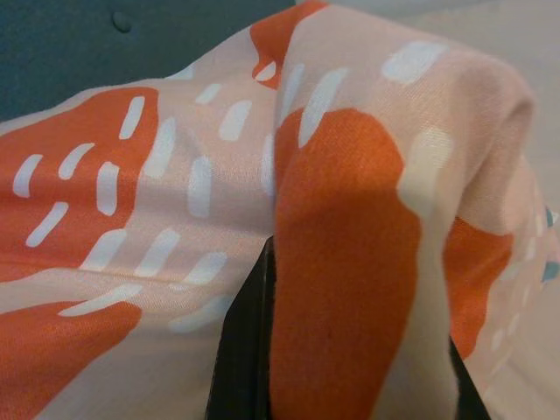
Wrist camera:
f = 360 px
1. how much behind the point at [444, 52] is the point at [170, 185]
approximately 1.3 inches
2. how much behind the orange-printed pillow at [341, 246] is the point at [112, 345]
approximately 1.2 inches
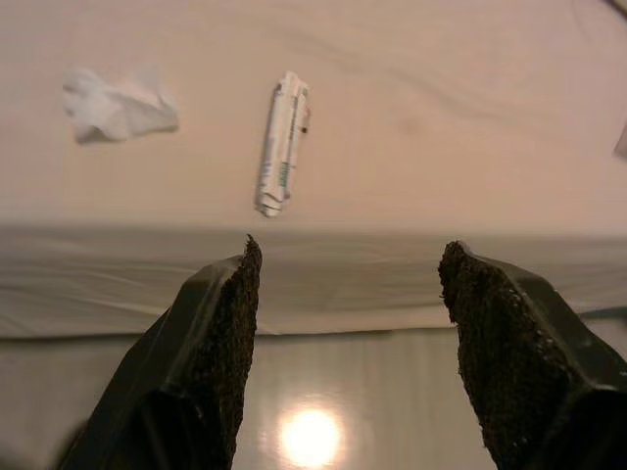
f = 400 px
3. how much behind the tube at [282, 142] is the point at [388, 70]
approximately 2.9 inches
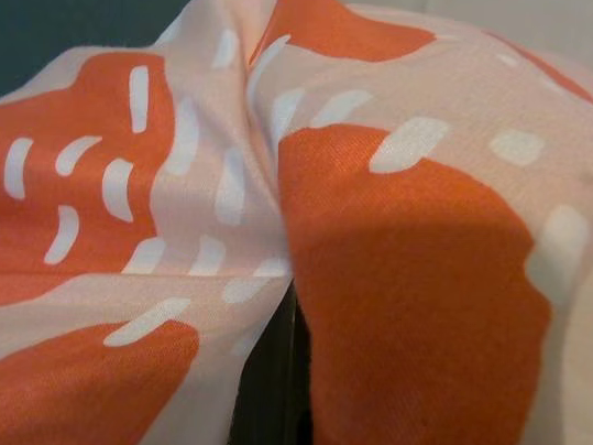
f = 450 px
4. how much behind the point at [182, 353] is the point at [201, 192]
approximately 0.9 inches
